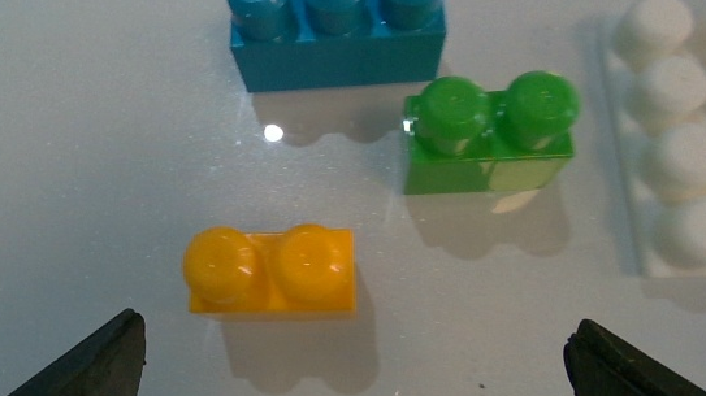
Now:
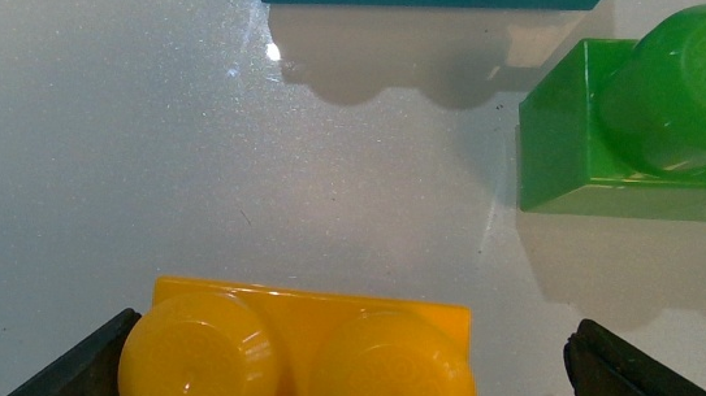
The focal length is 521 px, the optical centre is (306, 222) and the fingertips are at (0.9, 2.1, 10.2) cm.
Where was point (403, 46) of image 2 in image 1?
[333, 109]
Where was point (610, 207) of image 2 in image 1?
[440, 183]
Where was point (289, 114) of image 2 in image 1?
[267, 154]
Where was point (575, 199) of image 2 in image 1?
[419, 179]
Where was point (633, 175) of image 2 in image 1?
[434, 159]
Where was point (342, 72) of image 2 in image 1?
[298, 127]
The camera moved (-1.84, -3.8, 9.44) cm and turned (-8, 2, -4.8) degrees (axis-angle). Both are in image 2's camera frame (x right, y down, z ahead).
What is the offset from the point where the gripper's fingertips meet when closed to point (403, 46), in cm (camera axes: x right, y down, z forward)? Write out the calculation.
Same point in image 1: (333, 109)
Lens distortion: small
Corrected for the turn = (333, 109) rotated by (8, -2, 4.8) degrees = (328, 32)
Shift in x = 328 - 403 = -75 px
Pixels from centre = 328 - 306 = 22 px
Depth = (focal length * move right - pixels from centre * move ahead) / shift = (521 * (-1.84) - 22 * 9.44) / (-75) = (-958.64 - 207.68) / (-75) = -1166.32 / (-75) = 15.6 cm
Right of the camera = (x - centre x) * depth / focal length = (403 - 306) * 15.6 / 521 = 2.9 cm
Down from the camera = (y - centre y) * depth / focal length = (46 - 222) * 15.6 / 521 = -5.3 cm
Offset = (right, down, depth) - fingertips = (2.9, -5.3, 15.6) - (0.9, 2.1, 10.2) = (2.0, -7.4, 5.4) cm
Is that point where the fingertips would close? no
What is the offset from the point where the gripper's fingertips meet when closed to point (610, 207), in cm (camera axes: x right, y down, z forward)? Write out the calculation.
Same point in image 1: (440, 183)
Lens distortion: small
Corrected for the turn = (440, 183) rotated by (8, -2, 4.8) degrees = (429, 120)
Shift in x = 429 - 610 = -181 px
Pixels from centre = 429 - 306 = 123 px
Depth = (focal length * move right - pixels from centre * move ahead) / shift = (521 * (-1.84) - 123 * 9.44) / (-181) = (-958.64 - 1161.12) / (-181) = -2119.76 / (-181) = 11.7 cm
Right of the camera = (x - centre x) * depth / focal length = (610 - 306) * 11.7 / 521 = 6.8 cm
Down from the camera = (y - centre y) * depth / focal length = (207 - 222) * 11.7 / 521 = -0.3 cm
Offset = (right, down, depth) - fingertips = (6.8, -0.3, 11.7) - (0.9, 2.1, 10.2) = (5.9, -2.4, 1.5) cm
Is that point where the fingertips would close? no
